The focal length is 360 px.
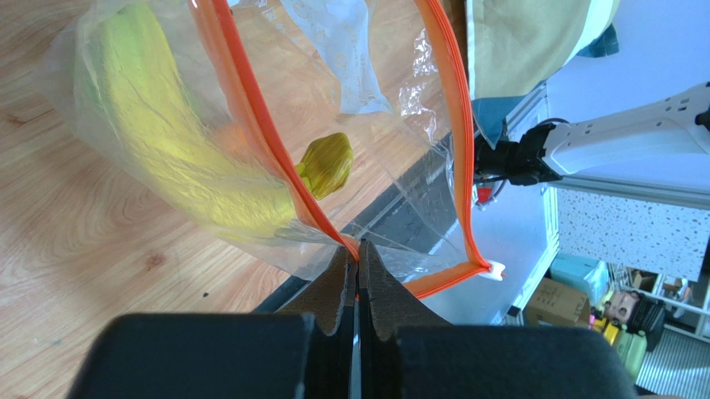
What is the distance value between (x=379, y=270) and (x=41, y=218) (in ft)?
0.925

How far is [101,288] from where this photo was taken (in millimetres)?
294

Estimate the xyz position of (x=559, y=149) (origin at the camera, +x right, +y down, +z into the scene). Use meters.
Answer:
(0.284, -0.075, 0.508)

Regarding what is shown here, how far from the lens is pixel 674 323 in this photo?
3.597 m

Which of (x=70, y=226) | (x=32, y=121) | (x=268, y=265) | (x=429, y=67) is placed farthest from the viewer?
(x=429, y=67)

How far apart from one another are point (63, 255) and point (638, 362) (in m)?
4.460

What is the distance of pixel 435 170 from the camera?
1.910 ft

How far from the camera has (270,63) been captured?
35.7 centimetres

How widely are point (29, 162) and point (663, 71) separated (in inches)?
36.68

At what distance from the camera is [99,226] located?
285 mm

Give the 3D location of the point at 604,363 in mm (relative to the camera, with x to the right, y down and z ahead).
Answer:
(21, 14, 31)

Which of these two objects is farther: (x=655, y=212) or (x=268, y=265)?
(x=655, y=212)

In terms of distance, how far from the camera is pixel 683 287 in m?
3.644

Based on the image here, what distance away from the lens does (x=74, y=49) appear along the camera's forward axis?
249 millimetres

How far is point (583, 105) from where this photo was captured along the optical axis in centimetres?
79.8

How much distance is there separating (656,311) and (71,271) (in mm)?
4816

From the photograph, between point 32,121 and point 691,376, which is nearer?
point 32,121

